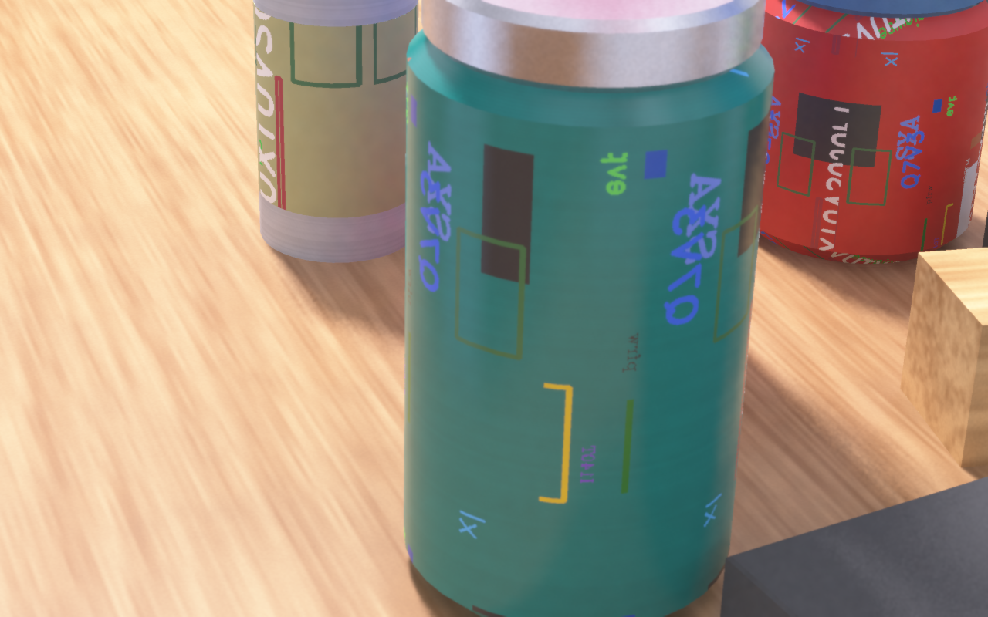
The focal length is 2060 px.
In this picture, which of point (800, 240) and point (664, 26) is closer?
point (664, 26)

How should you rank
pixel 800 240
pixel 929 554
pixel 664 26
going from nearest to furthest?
pixel 664 26
pixel 929 554
pixel 800 240

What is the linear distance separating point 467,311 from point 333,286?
0.619 feet

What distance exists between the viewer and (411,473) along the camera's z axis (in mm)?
463

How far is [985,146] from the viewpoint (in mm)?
716

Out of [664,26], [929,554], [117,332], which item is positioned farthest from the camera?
[117,332]

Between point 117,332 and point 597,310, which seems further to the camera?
point 117,332

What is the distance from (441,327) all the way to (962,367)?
0.517ft

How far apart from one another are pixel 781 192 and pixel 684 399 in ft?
0.676

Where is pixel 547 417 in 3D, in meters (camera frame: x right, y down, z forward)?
(0.011, 0.023, 0.427)

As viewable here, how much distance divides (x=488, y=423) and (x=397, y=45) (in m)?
0.196

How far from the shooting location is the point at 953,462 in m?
0.530

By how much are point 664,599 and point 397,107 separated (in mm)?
208

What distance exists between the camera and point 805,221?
24.56 inches

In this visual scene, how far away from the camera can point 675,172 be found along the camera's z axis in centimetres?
40.5

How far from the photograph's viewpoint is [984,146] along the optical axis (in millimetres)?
715

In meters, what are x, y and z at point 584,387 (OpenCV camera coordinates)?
(0.019, 0.016, 0.423)

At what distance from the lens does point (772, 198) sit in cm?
62.9

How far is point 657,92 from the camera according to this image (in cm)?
40.0

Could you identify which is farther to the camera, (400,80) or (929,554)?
(400,80)

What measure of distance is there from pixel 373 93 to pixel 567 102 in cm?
20.9

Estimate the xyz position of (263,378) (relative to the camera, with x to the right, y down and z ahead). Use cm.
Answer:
(-6.2, 1.9, 55.9)

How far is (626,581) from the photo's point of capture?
0.448 m
